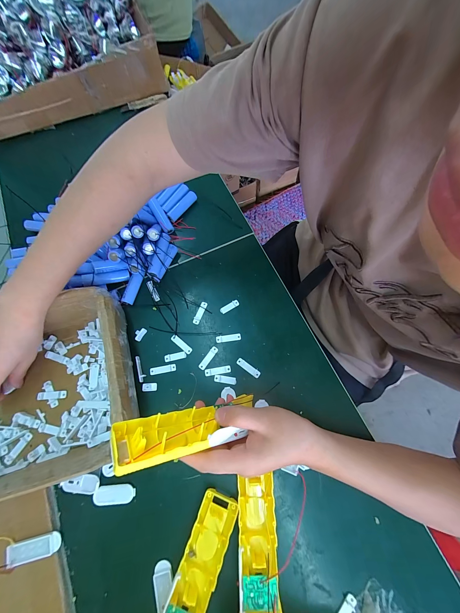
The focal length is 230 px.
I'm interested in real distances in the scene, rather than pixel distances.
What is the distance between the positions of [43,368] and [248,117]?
388 mm

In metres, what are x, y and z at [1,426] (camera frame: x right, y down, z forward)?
(-0.289, 0.151, 0.289)

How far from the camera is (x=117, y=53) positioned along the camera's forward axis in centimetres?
40.9

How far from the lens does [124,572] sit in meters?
0.261

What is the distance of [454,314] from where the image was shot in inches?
8.09

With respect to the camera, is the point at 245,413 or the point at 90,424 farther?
the point at 90,424

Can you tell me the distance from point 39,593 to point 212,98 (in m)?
0.531

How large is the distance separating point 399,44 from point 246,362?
0.313m

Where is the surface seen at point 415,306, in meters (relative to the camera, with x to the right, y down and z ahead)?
(0.196, 0.000, 0.242)

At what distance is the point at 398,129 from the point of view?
0.154 m

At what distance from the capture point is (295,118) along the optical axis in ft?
0.596

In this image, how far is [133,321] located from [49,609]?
0.325 meters

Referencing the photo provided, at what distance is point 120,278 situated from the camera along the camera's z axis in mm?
359

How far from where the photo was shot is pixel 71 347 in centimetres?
33.0

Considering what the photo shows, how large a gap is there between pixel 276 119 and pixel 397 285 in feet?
0.685

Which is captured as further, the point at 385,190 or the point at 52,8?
the point at 52,8

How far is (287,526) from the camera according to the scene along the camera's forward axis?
26.7 cm

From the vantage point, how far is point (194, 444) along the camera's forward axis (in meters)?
0.202

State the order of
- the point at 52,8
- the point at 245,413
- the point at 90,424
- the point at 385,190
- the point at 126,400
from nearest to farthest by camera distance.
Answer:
the point at 385,190
the point at 245,413
the point at 126,400
the point at 90,424
the point at 52,8

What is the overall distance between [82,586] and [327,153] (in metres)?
0.519

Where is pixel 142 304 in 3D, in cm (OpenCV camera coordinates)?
(-13.6, -0.3, 35.8)

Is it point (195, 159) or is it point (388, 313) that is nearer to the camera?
point (195, 159)

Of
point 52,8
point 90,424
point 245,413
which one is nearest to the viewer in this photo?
point 245,413
